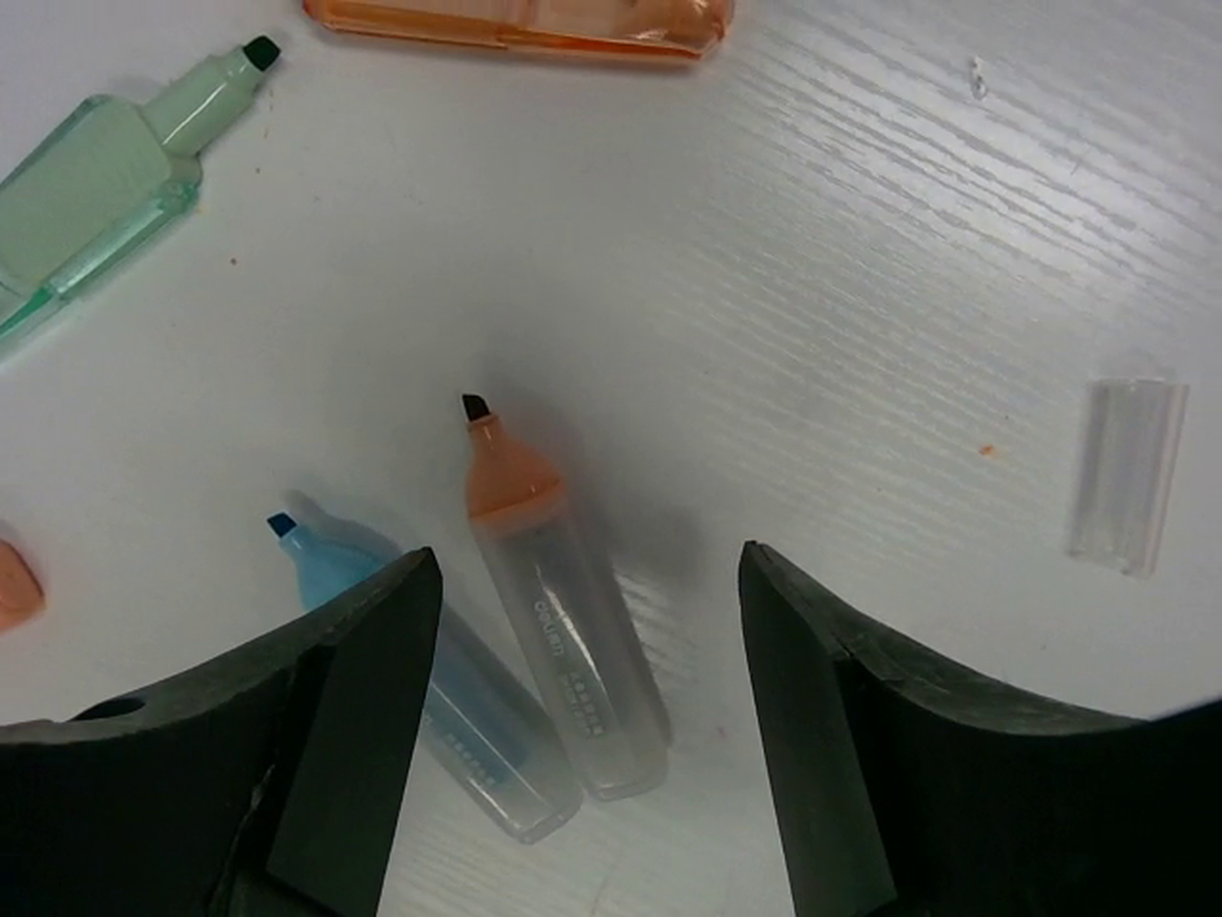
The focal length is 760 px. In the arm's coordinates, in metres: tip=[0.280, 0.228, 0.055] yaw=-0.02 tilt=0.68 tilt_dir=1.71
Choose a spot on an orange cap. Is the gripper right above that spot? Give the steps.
Orange cap: pixel (20, 587)
Where the gripper would land: (608, 523)
Offset right in the image ≈ -0.152 m
Offset up in the image ≈ -0.019 m
Image right, in the arm's axes = (cos(yaw), sin(yaw)) = (cos(-0.02), sin(-0.02)) = (1.000, -0.020)
Image up, in the arm's axes = (-sin(yaw), cos(yaw)) = (0.020, 1.000)
Move = offset right × image right + offset up × image up = -0.152 × (1.000, -0.020) + (-0.019) × (0.020, 1.000) = (-0.152, -0.016) m
Goal = tip + move = (0.280, 0.228) + (-0.152, -0.016) = (0.128, 0.212) m
Length of the move = √((-0.152)² + (-0.016)²) = 0.153 m
Lined up (within 0.02 m)? 0.153 ≥ 0.02, so no
